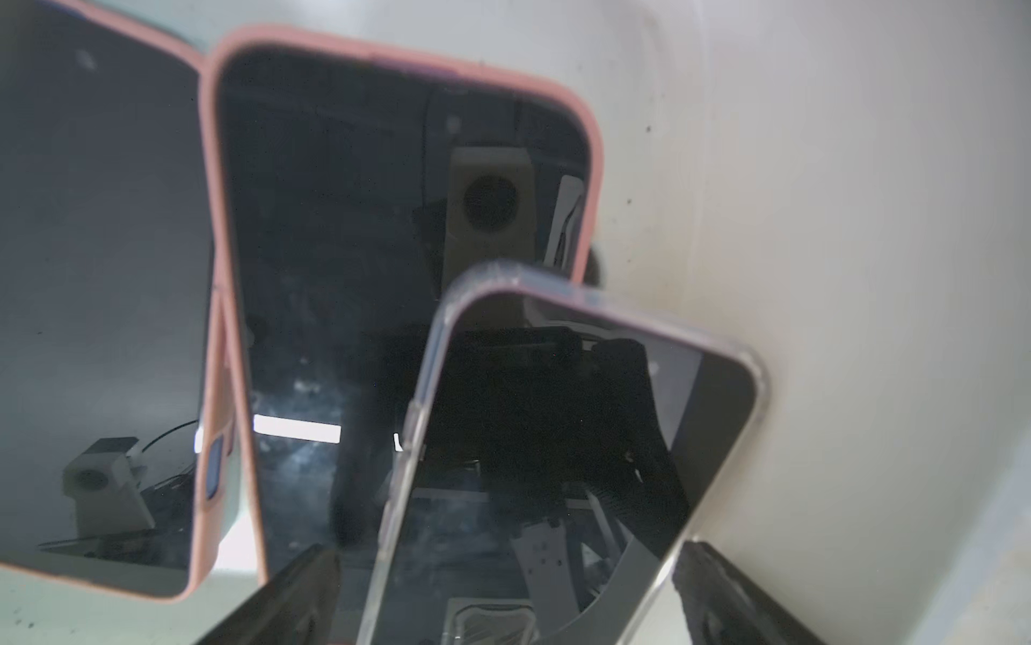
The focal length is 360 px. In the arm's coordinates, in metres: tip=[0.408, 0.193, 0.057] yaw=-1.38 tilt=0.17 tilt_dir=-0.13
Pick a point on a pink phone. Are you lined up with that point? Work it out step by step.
Pink phone: pixel (341, 173)
Spot straight below the gripper: (506, 454)
Gap right in the image ≈ -0.037 m
Gap up in the image ≈ 0.086 m
Image right, in the arm's axes = (cos(yaw), sin(yaw)) = (cos(-1.38), sin(-1.38)) = (0.190, -0.982)
Image up, in the arm's axes = (-sin(yaw), cos(yaw)) = (0.982, 0.190)
Move = gap right × image right + gap up × image up = -0.037 × (0.190, -0.982) + 0.086 × (0.982, 0.190) = (0.077, 0.053) m
New position = tip + move = (0.408, 0.193) + (0.077, 0.053) = (0.485, 0.246) m
Distance to move = √(0.077² + 0.053²) = 0.093 m
Lined up (within 0.02 m)? 0.093 ≥ 0.02, so no
